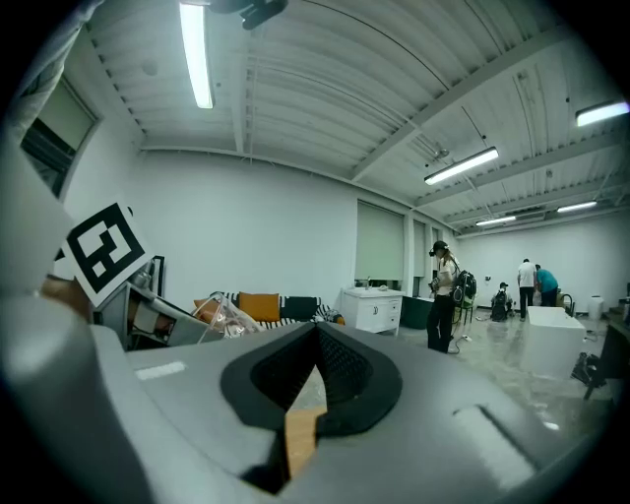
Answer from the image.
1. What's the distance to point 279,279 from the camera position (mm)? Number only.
2042
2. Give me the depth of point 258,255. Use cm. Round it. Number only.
198
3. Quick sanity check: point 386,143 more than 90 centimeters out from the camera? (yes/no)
yes
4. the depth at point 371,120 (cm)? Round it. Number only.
138
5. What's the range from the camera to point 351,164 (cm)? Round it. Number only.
227
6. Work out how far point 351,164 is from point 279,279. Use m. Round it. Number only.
2.16
